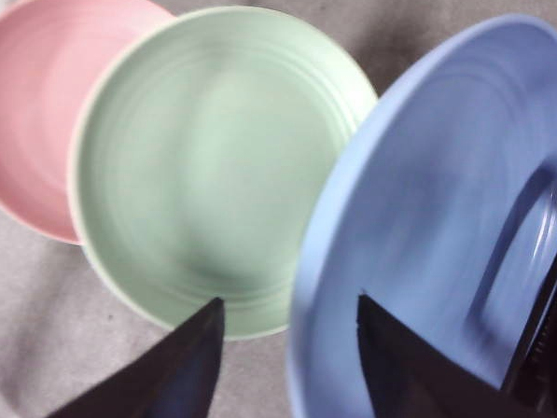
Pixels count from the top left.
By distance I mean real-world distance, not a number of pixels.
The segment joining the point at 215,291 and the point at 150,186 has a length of 8.0 cm.
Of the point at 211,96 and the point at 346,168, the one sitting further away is the point at 211,96.
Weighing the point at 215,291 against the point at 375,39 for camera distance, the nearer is the point at 215,291.
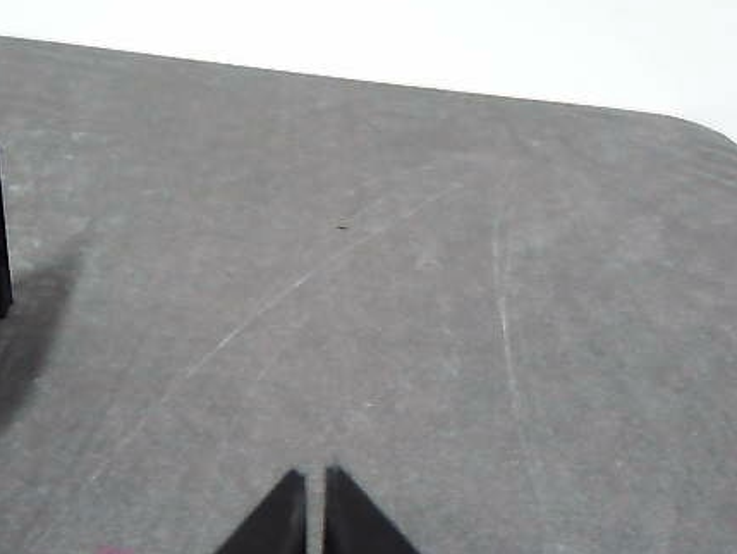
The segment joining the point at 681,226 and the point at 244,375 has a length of 36.1 cm.
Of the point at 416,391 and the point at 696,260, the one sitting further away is the point at 696,260.
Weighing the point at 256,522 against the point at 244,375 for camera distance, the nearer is the point at 256,522.
